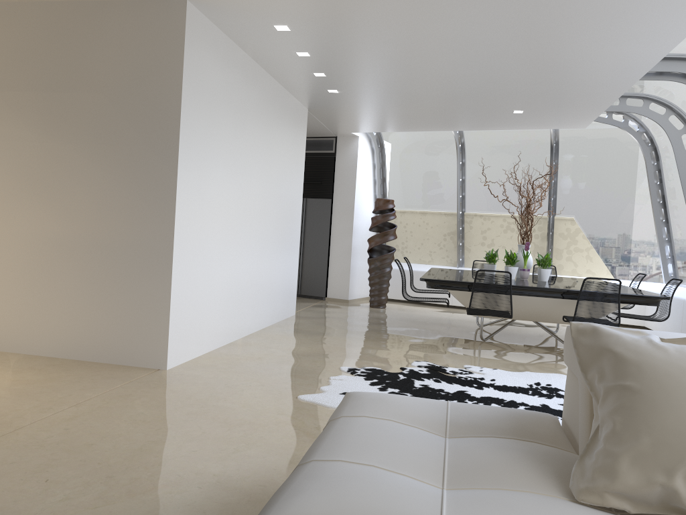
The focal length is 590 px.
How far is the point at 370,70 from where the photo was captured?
6.21 metres

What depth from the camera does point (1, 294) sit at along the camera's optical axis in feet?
16.3

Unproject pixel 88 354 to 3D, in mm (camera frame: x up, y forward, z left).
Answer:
(-788, 4835, 2075)

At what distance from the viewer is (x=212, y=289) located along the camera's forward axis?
18.0 ft

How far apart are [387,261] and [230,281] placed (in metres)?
4.29

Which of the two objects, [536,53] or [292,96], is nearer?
[536,53]

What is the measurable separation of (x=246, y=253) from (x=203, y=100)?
1828 millimetres

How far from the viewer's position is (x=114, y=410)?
361cm

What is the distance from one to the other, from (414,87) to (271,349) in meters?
3.37

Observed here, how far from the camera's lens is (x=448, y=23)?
475 centimetres

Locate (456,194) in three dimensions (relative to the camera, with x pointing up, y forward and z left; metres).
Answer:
(1.14, 10.74, -2.05)

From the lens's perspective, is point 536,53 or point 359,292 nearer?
point 536,53

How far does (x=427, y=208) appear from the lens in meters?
11.1

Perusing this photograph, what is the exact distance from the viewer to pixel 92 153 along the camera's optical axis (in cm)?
479

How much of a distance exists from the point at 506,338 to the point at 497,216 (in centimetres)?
348

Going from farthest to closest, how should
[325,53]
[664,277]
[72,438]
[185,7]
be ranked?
[664,277]
[325,53]
[185,7]
[72,438]

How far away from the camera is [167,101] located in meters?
4.66

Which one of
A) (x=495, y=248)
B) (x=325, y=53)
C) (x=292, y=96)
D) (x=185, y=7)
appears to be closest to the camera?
(x=185, y=7)

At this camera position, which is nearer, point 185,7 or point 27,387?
point 27,387

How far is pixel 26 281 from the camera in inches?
194

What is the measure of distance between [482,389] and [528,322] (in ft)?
16.4

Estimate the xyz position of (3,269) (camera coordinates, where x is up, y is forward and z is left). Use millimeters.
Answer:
(-104, 4970, 2844)

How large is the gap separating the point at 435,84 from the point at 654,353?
5.40 m
